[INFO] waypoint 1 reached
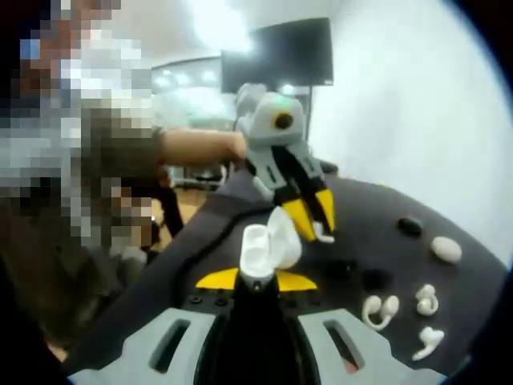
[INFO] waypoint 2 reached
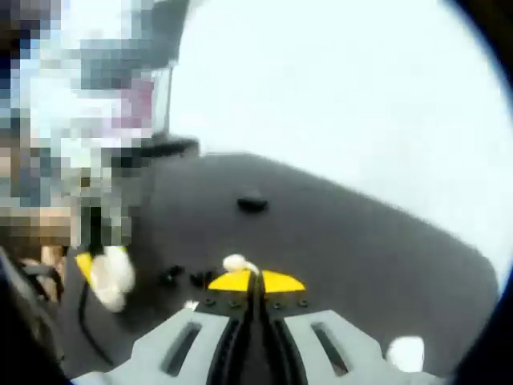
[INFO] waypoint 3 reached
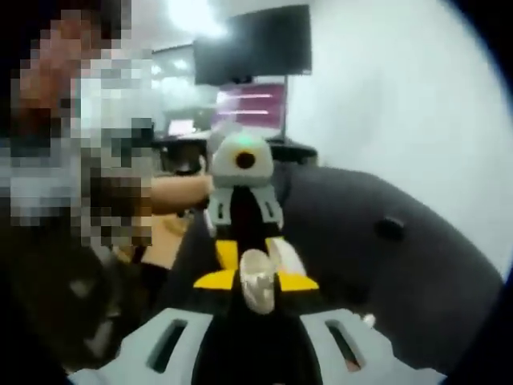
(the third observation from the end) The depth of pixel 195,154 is 0.29 metres.
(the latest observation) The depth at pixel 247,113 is 0.71 metres.
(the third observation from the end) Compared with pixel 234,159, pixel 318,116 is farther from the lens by 1.47 metres.
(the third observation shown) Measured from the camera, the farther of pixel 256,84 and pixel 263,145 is pixel 256,84.
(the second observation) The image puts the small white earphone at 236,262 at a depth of 0.12 metres.
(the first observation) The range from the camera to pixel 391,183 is 0.63 metres.
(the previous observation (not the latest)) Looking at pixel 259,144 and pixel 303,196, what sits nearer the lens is pixel 303,196.
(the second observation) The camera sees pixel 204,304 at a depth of 0.06 metres.
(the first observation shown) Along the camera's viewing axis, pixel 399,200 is 0.41 metres out.
